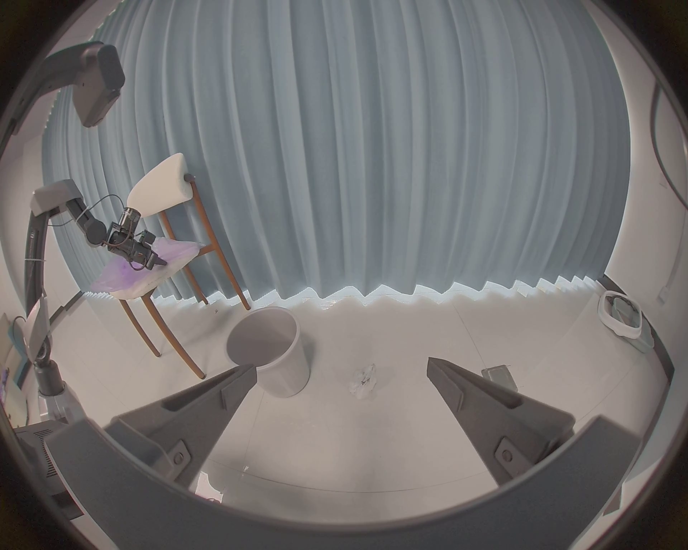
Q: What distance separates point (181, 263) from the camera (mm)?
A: 514 millimeters
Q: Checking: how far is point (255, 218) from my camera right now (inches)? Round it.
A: 28 inches
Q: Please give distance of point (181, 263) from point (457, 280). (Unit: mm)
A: 1187 millimeters
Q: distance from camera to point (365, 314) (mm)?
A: 838 millimeters
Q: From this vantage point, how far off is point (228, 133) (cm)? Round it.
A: 55 centimeters
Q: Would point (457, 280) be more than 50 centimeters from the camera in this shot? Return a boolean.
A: True
